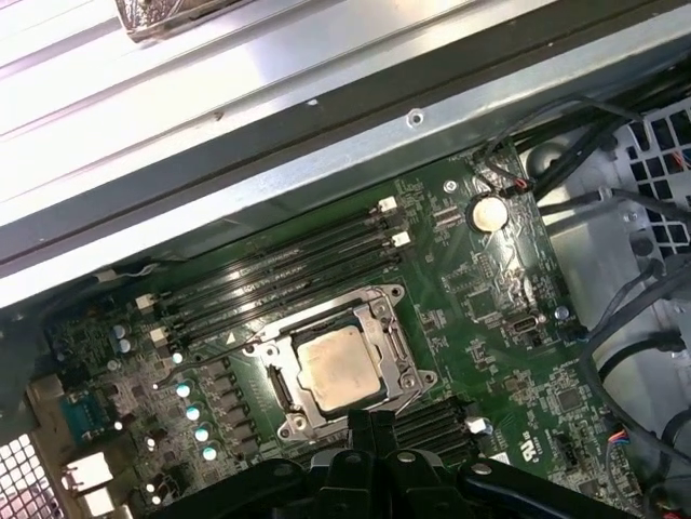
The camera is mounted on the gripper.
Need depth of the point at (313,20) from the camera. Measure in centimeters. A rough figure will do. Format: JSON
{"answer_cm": 27}
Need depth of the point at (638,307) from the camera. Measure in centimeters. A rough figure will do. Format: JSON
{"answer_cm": 20}
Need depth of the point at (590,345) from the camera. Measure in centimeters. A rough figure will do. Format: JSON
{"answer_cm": 23}
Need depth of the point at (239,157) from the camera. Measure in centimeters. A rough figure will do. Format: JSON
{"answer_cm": 10}
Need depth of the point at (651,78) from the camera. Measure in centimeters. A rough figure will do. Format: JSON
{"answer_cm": 24}
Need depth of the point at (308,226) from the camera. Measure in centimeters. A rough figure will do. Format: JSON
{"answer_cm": 25}
